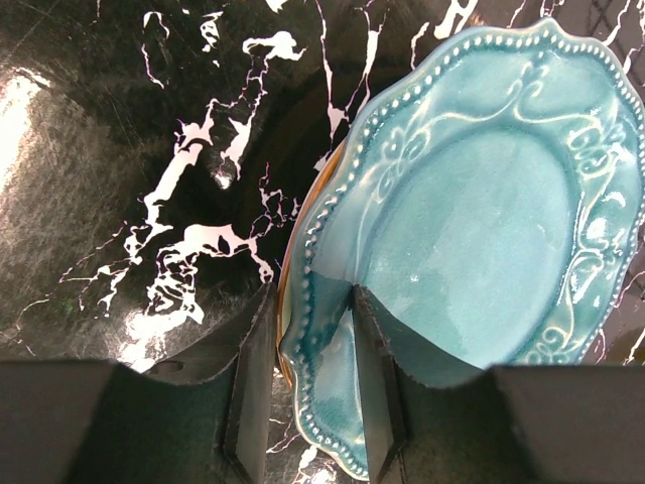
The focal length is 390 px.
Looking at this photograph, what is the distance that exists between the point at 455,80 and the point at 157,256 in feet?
0.40

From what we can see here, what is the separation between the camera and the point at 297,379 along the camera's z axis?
5.40 inches

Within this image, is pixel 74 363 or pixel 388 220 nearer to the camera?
pixel 74 363

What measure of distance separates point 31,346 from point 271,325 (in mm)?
98

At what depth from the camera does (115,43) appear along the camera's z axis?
4.84 inches

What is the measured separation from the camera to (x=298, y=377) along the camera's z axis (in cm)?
13.7

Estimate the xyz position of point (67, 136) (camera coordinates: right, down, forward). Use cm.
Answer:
(-8.2, -3.5, 12.4)

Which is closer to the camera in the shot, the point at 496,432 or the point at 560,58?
the point at 496,432

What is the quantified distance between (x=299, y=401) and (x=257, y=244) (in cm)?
6.4

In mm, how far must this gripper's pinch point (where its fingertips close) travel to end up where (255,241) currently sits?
36

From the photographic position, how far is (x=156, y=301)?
0.15 metres

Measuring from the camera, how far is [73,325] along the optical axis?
0.14 metres

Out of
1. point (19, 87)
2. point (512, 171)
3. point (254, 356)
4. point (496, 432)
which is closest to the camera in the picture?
point (496, 432)

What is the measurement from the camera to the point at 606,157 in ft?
0.58

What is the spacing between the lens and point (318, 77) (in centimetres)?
15.5

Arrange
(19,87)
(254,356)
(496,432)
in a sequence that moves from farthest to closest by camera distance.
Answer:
1. (19,87)
2. (254,356)
3. (496,432)

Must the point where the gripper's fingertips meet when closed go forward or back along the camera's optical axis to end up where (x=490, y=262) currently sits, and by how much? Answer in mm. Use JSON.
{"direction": "forward", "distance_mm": 34}

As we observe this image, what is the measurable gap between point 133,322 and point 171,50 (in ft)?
0.33

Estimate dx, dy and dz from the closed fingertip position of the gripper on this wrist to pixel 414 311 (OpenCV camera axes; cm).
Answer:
(4.1, 0.9, 2.2)

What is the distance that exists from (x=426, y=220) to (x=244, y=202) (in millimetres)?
73

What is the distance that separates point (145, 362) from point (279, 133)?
0.11 metres

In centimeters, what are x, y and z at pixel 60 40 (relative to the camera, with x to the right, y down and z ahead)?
(-7.9, -6.2, 11.7)

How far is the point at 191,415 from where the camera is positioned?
4.1 cm

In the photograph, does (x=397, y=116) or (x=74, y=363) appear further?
(x=397, y=116)

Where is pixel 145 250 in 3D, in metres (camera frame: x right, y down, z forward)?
(-0.066, 0.002, 0.145)

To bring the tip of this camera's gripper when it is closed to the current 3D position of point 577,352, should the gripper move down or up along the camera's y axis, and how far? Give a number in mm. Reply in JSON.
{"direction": "down", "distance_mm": 40}

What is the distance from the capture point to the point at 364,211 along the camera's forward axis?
0.13 metres
